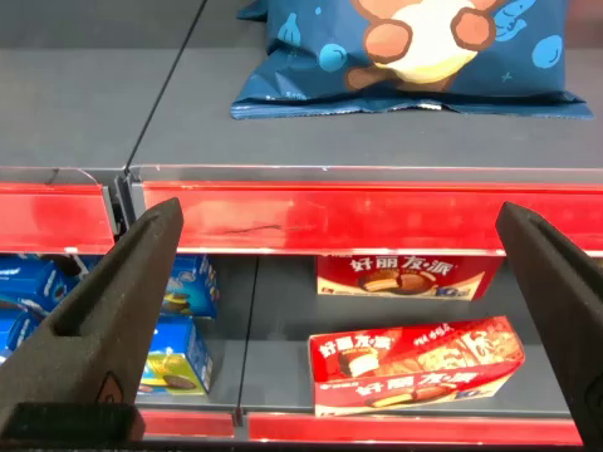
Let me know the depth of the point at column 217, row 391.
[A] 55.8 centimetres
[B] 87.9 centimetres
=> A
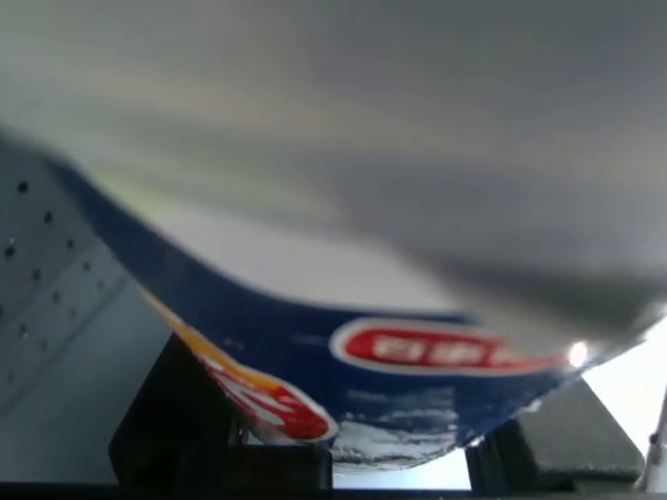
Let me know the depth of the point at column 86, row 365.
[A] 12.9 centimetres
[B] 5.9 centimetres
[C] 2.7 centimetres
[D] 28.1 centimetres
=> D
